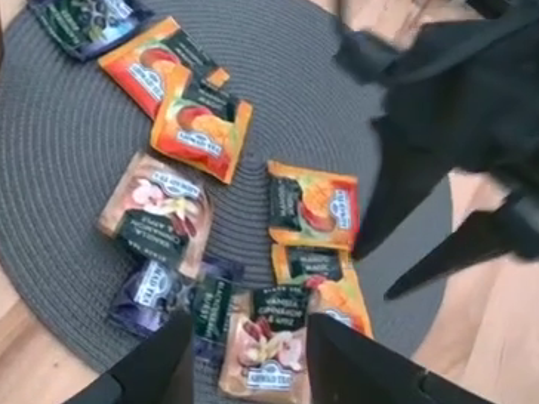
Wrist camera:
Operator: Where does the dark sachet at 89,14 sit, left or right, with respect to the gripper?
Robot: Left.
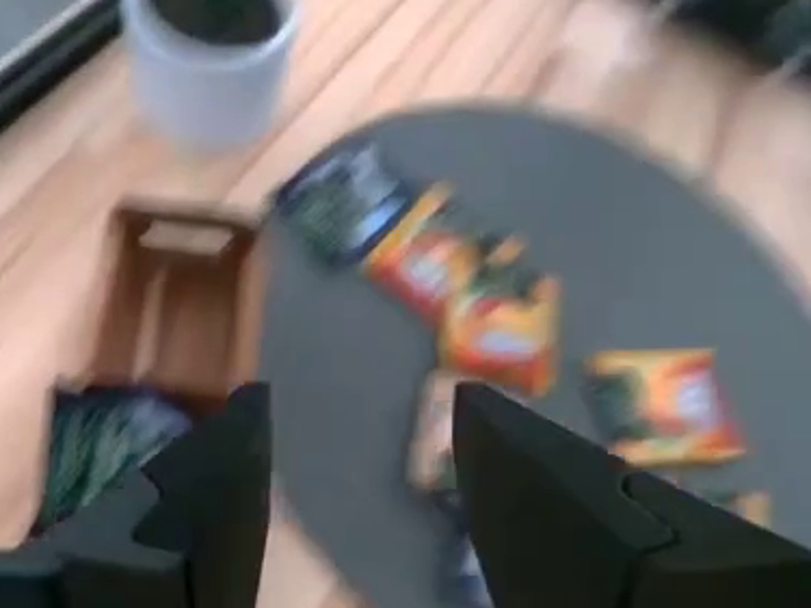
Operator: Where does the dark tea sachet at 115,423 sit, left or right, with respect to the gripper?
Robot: Left.
